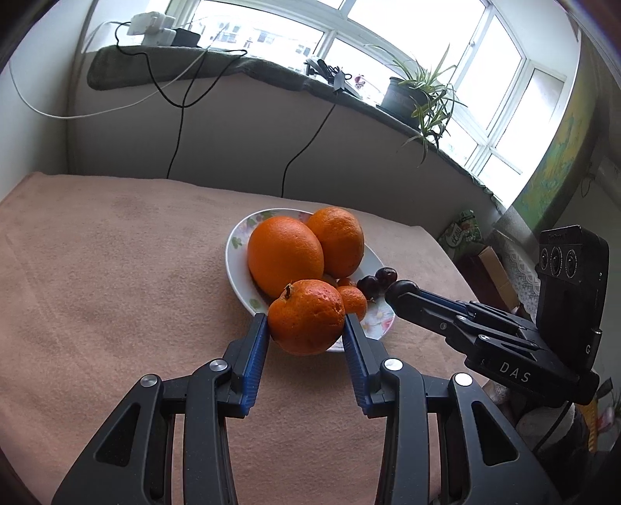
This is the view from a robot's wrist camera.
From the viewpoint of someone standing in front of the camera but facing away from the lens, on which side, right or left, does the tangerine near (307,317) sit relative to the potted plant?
Left.
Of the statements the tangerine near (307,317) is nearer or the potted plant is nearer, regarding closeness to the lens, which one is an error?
The potted plant is nearer.
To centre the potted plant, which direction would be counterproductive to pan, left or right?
Left.
